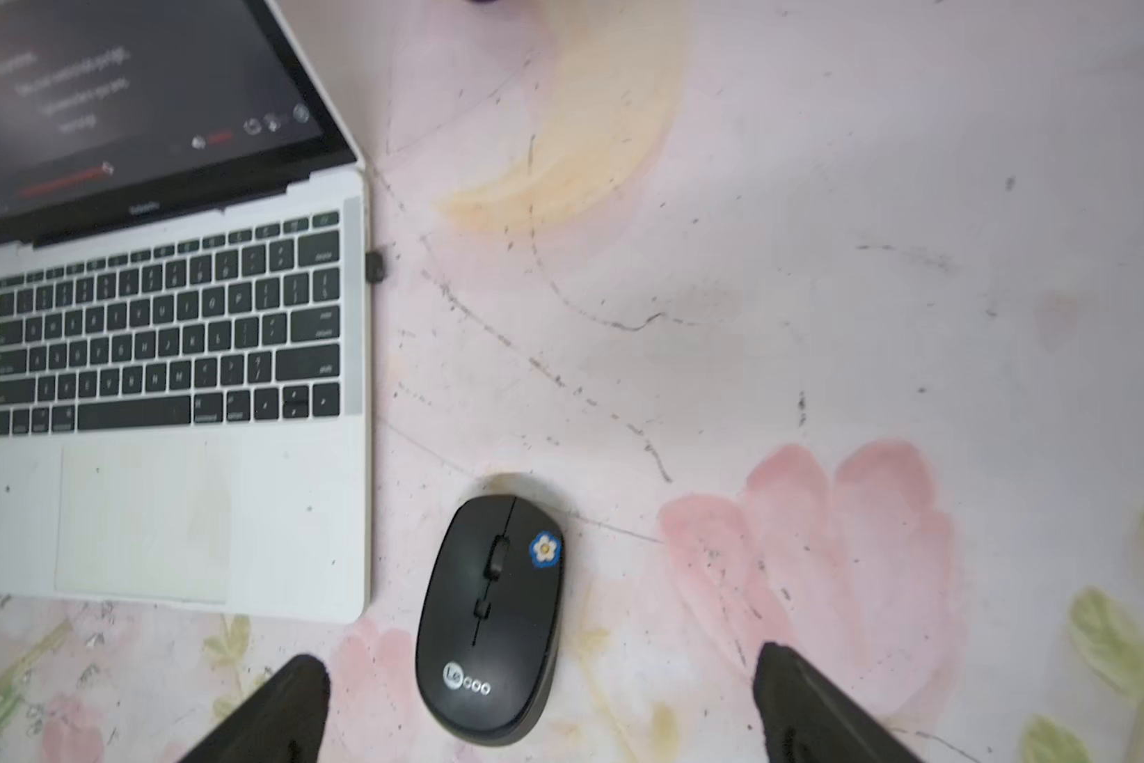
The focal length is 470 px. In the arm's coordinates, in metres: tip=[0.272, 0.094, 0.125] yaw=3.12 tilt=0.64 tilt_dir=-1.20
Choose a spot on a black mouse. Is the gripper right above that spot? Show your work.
Black mouse: at (490, 619)
Where the gripper would land: (609, 566)
Gap right in the picture ≈ -0.045 m
Gap up in the picture ≈ -0.018 m
Picture right, in the arm's axes = (cos(yaw), sin(yaw)) = (cos(3.12), sin(3.12)) = (-1.000, 0.022)
Picture up, in the arm's axes = (-sin(yaw), cos(yaw)) = (-0.022, -1.000)
Move = gap right * picture right + gap up * picture up = -0.045 * (-1.000, 0.022) + (-0.018) * (-0.022, -1.000) = (0.045, 0.017) m
Goal = tip + move = (0.272, 0.094) + (0.045, 0.017) = (0.317, 0.111) m
Distance to move = sqrt(0.045^2 + 0.017^2) = 0.048 m
Lined up (within 0.02 m)? 0.048 >= 0.02, so no
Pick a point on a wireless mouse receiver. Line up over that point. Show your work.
Wireless mouse receiver: at (374, 264)
Where the gripper would land: (609, 566)
Gap right in the picture ≈ -0.115 m
Gap up in the picture ≈ 0.134 m
Picture right, in the arm's axes = (cos(yaw), sin(yaw)) = (cos(3.12), sin(3.12)) = (-1.000, 0.022)
Picture up, in the arm's axes = (-sin(yaw), cos(yaw)) = (-0.022, -1.000)
Move = gap right * picture right + gap up * picture up = -0.115 * (-1.000, 0.022) + 0.134 * (-0.022, -1.000) = (0.112, -0.137) m
Goal = tip + move = (0.272, 0.094) + (0.112, -0.137) = (0.384, -0.043) m
Distance to move = sqrt(0.112^2 + (-0.137)^2) = 0.177 m
Lined up before the move (within 0.02 m)? 0.177 >= 0.02, so no
